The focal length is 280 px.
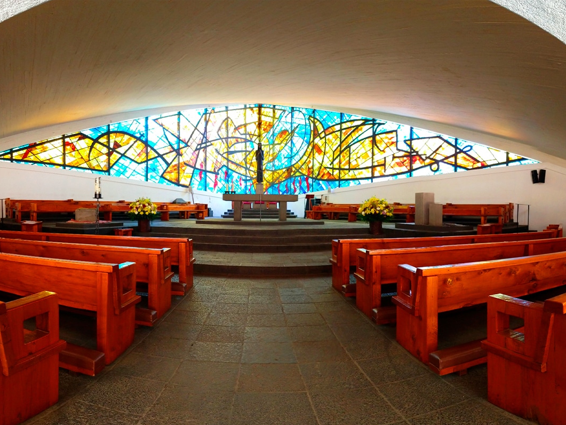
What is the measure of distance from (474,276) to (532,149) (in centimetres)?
826

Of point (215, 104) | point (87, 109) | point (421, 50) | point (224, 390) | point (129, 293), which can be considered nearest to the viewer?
point (224, 390)

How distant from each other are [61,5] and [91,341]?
2.58 metres

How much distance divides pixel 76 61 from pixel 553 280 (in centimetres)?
513

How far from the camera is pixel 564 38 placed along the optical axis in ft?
7.00

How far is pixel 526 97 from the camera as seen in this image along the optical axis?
3661mm

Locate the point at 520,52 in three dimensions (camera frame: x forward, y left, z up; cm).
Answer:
(268, -221, 149)

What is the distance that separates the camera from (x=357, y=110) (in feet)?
37.8

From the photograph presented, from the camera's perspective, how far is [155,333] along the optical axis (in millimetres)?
1881

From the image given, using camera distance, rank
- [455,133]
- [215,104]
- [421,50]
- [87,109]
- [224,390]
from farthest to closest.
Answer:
[215,104], [455,133], [87,109], [421,50], [224,390]

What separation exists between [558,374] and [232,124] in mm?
14447

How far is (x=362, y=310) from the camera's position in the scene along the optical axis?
236 cm

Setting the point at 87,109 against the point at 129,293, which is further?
the point at 87,109

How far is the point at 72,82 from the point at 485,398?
5453 mm

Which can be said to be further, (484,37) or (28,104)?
(28,104)

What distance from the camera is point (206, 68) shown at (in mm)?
4343

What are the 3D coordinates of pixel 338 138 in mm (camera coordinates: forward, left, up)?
(13446, -2640, 3579)

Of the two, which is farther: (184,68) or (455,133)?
(455,133)

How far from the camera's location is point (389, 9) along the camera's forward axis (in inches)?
105

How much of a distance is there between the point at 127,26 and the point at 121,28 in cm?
7

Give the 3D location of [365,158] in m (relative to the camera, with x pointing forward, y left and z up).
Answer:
(12.65, -3.70, 2.44)

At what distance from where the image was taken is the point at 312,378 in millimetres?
1448

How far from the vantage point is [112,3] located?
7.77ft
